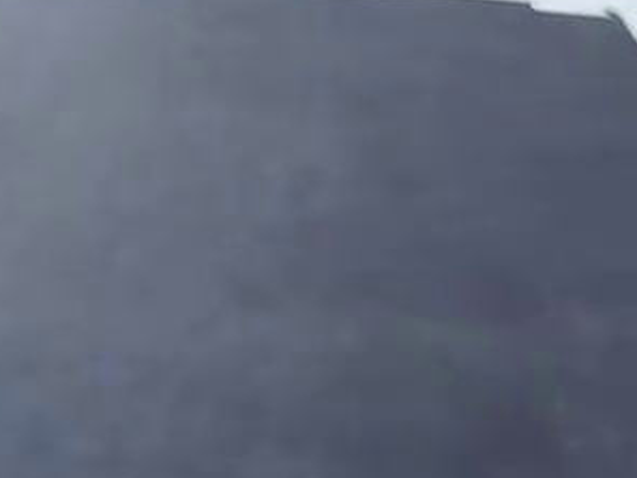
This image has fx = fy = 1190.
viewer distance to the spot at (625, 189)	0.653 metres
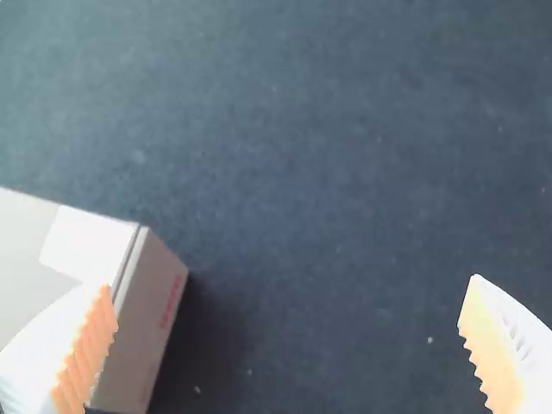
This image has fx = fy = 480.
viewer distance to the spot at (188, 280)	0.379 metres
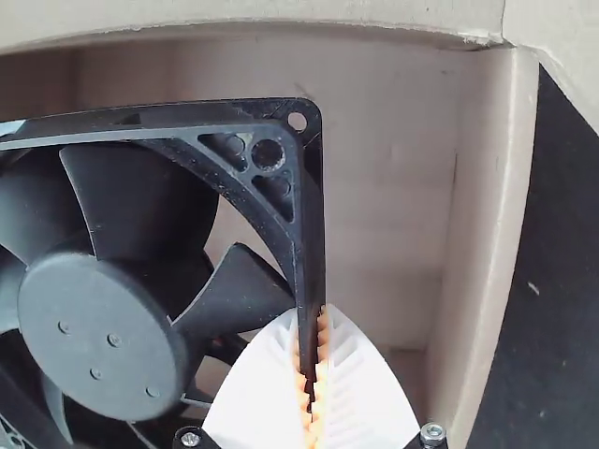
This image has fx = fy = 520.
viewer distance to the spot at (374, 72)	0.180 metres
